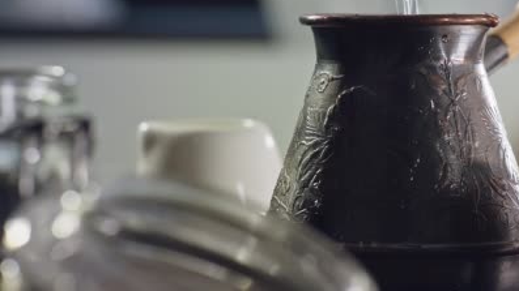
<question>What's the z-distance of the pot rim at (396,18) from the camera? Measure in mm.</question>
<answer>It's 704 millimeters away.</answer>
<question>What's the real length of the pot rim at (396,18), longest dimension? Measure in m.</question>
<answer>Approximately 0.070 meters.</answer>
